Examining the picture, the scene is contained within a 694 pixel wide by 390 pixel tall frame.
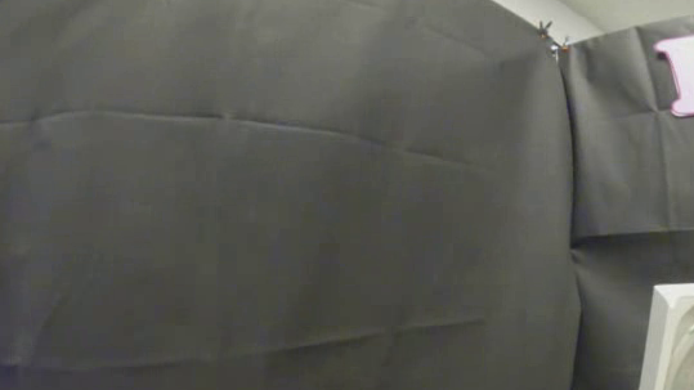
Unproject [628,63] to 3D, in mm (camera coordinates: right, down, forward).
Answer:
(873, -582, 1104)

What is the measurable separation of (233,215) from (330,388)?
0.37m

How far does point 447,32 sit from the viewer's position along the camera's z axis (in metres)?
1.07

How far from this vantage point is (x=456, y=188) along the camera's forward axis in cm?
91.3

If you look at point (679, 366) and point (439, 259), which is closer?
point (679, 366)

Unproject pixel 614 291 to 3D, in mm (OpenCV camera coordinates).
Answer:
(716, 269, 907)

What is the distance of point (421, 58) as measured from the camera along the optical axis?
977 millimetres

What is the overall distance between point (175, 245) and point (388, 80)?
581 mm

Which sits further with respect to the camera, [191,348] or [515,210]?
[515,210]

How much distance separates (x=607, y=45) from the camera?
1212mm

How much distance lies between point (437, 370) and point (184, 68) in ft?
2.71

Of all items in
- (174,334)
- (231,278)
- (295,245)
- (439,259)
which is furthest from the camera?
(439,259)

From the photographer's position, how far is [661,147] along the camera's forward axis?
0.92m

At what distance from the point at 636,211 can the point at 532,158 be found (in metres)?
0.34

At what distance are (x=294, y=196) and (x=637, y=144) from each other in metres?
0.98

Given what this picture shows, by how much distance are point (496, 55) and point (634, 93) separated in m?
0.46

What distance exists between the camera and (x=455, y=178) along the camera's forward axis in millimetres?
923

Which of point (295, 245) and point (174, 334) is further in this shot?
point (295, 245)

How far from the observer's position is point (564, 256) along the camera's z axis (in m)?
1.06

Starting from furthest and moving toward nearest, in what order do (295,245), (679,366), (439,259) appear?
1. (439,259)
2. (295,245)
3. (679,366)

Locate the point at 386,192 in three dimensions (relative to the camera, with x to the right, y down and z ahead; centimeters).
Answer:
(7.8, -0.6, 81.3)

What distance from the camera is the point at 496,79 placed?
112.4 cm

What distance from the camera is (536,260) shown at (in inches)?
38.92
